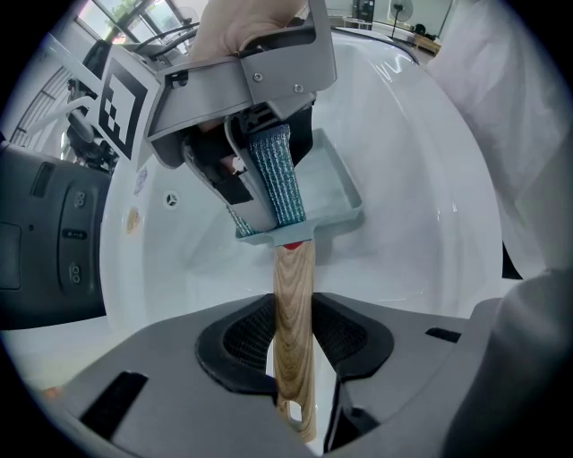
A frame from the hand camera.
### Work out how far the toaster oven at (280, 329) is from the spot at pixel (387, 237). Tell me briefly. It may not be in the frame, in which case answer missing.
missing

